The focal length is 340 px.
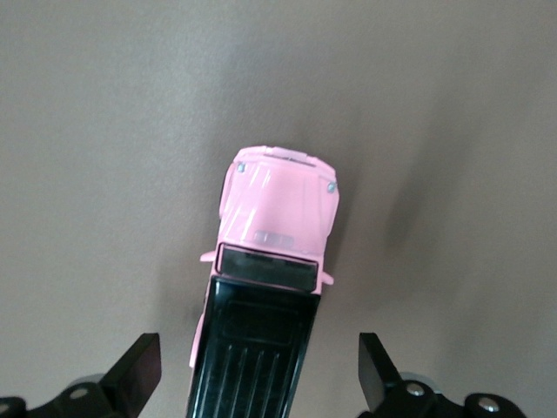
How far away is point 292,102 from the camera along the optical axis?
16.3 centimetres

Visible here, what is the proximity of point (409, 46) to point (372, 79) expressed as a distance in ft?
0.075

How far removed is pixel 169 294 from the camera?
178 mm

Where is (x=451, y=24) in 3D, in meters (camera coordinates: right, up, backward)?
(0.081, 0.089, -0.159)

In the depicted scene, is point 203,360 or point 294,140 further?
point 294,140

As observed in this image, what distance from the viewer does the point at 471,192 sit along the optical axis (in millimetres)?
175

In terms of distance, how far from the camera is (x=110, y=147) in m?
0.162

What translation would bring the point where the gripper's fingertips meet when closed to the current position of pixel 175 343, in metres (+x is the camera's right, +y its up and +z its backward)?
(-0.048, -0.009, -0.020)

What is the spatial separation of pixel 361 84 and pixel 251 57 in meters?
0.054

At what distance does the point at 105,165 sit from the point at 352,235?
0.128 m

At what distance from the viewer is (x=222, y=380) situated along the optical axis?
13.3 centimetres

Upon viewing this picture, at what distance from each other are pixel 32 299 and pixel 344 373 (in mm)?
174

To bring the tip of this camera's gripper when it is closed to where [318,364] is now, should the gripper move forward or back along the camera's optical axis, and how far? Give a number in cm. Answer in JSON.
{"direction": "forward", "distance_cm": 2.7}

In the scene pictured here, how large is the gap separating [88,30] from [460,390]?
0.275 metres

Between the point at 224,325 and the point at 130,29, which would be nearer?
the point at 224,325

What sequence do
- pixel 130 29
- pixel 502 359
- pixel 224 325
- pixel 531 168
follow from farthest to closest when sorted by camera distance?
pixel 502 359
pixel 531 168
pixel 130 29
pixel 224 325

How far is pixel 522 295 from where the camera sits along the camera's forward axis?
0.619 ft

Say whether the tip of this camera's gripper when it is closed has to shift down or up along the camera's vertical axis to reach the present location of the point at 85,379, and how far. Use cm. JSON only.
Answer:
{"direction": "down", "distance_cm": 2.7}

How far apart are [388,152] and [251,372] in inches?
4.72

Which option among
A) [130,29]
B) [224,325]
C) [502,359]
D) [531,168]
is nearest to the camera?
[224,325]

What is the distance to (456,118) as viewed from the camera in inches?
6.60

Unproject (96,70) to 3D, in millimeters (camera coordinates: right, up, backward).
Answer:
(-86, 66, -155)

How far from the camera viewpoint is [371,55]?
0.160 meters

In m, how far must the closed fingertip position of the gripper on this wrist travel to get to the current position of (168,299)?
0.054

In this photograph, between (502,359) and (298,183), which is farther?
(502,359)

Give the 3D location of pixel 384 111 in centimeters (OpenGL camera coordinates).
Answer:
(5.1, 5.0, -16.5)

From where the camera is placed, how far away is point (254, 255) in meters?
0.138
